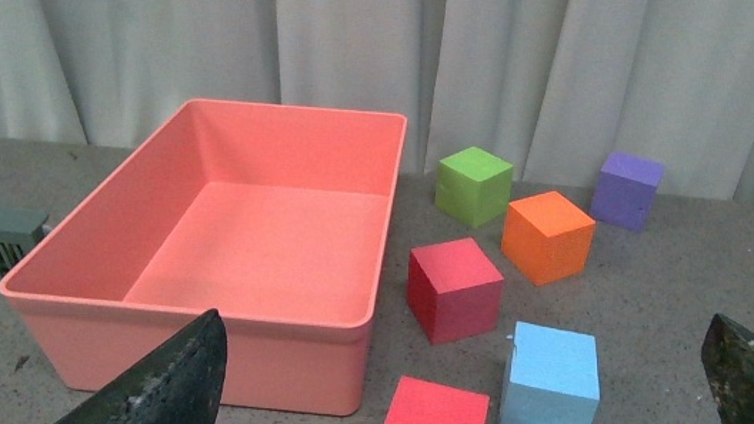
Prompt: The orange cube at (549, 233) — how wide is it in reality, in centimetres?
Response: 9.6 cm.

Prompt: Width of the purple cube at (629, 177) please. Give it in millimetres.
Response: 61 mm.

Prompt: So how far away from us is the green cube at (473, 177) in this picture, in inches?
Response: 24.3 in.

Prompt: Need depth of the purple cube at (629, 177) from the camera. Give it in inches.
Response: 24.7 in.

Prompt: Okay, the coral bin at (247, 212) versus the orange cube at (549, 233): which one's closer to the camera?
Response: The orange cube.

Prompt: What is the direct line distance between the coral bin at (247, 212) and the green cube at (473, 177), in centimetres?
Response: 25.3 cm.

